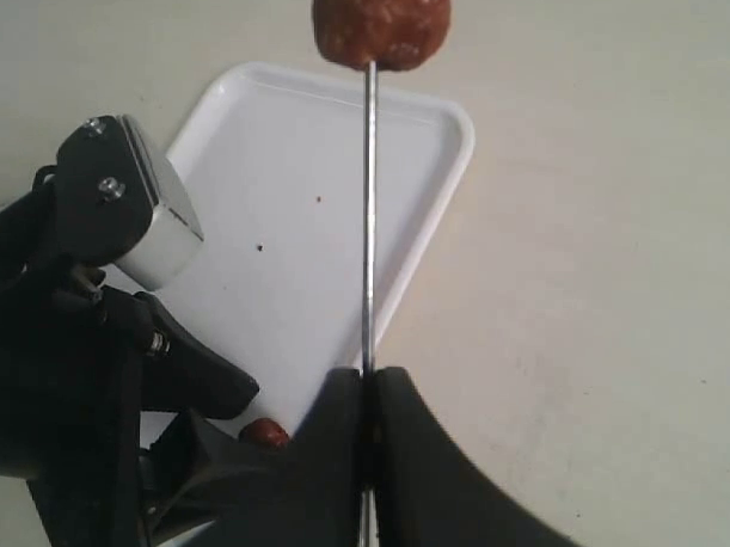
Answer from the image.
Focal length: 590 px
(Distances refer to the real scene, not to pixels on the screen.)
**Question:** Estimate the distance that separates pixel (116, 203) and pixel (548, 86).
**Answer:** ~238 millimetres

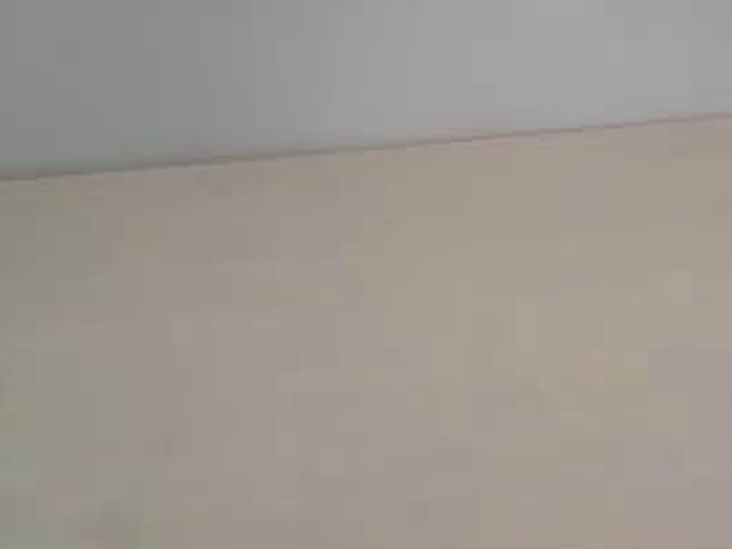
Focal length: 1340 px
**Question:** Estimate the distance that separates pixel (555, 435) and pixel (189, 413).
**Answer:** ~140 millimetres

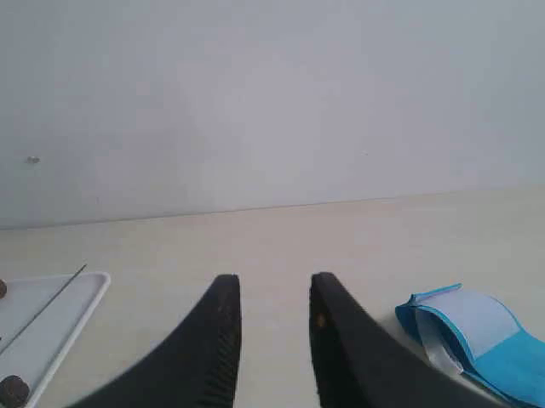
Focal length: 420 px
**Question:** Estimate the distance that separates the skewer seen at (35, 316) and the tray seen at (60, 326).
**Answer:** ~46 millimetres

